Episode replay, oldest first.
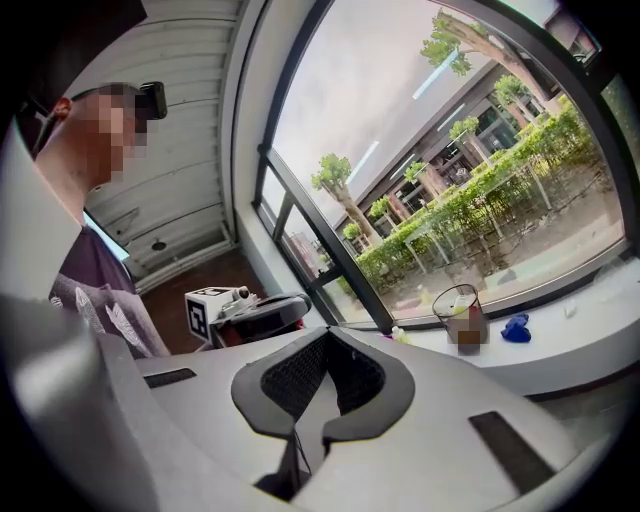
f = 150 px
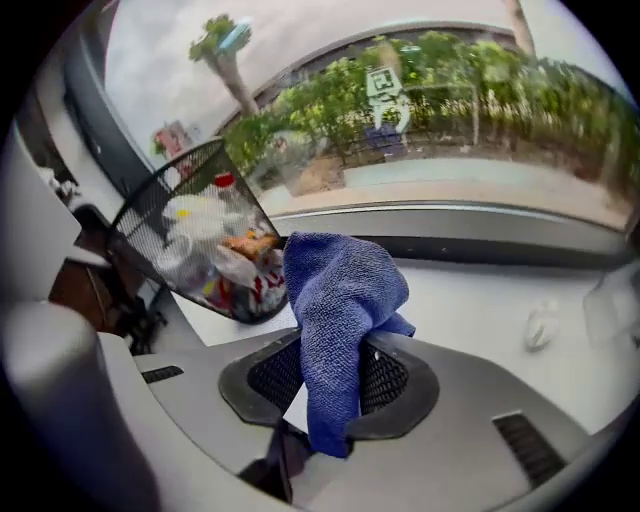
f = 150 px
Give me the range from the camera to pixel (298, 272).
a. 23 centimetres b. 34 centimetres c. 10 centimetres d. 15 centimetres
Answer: c.
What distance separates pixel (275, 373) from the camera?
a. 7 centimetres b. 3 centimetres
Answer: a.
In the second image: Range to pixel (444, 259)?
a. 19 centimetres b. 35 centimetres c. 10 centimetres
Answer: a.
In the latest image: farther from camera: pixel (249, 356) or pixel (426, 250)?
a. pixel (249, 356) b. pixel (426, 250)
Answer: b.
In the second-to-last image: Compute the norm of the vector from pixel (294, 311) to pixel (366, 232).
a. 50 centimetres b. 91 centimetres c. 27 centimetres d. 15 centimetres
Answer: b.
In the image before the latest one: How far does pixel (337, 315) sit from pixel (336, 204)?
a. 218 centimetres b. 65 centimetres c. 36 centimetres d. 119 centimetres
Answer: d.
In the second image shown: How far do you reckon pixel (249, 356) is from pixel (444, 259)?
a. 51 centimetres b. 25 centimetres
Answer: b.
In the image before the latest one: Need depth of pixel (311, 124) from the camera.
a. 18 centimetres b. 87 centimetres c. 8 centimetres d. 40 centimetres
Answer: b.
